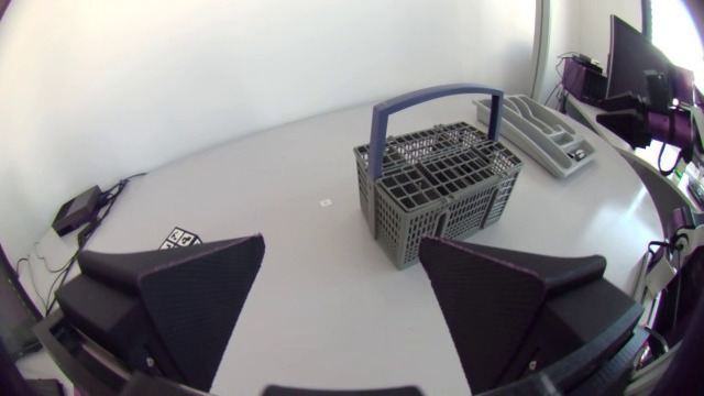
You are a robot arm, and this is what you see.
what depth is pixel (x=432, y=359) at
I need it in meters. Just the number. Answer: 0.218
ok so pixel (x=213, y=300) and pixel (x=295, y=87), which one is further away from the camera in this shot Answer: pixel (x=295, y=87)
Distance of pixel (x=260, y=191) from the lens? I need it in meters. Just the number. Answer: 0.490
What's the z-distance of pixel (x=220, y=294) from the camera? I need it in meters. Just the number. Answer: 0.066
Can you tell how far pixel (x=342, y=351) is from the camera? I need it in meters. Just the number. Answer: 0.241
